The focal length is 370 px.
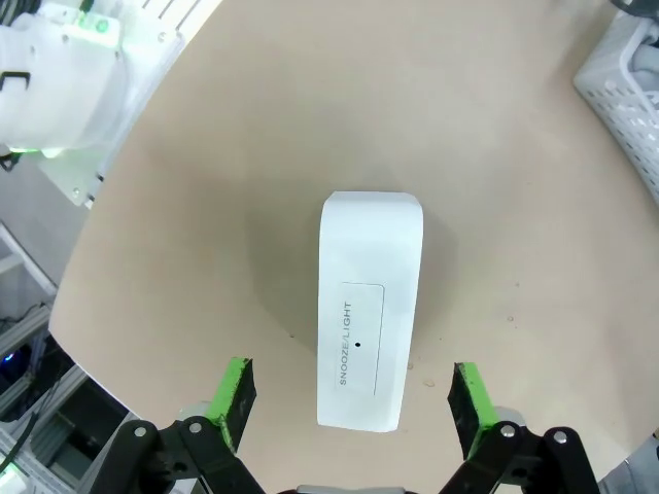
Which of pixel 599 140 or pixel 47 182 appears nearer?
pixel 599 140

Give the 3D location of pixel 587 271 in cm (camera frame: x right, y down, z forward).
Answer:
(18.8, 1.2, 22.8)

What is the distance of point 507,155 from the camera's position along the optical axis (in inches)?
8.34

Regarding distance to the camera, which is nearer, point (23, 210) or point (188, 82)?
point (188, 82)

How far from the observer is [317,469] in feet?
0.986

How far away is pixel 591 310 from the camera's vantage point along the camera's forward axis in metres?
0.236

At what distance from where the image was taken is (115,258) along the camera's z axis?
0.840 ft

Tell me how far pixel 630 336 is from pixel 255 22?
37.4 cm

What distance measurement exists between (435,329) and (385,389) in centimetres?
8.0

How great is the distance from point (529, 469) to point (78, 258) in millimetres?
324

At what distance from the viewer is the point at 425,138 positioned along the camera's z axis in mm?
214

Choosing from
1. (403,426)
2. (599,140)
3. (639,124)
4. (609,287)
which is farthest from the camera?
(403,426)

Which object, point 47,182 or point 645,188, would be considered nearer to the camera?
point 645,188

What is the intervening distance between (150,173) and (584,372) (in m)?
0.372

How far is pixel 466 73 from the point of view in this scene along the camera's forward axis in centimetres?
20.0

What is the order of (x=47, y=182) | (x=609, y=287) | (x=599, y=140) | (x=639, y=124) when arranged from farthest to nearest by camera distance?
(x=47, y=182) → (x=609, y=287) → (x=599, y=140) → (x=639, y=124)

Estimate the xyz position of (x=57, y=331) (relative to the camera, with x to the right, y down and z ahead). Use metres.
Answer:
(-0.262, 0.074, 0.286)

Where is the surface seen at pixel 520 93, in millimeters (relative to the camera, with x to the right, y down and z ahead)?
(120, -102, 199)

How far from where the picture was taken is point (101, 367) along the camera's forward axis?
291 mm

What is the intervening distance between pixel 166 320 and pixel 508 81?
0.294 meters

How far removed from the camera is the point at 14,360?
1078mm

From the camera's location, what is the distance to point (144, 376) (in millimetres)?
287

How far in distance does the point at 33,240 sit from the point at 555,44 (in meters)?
1.635
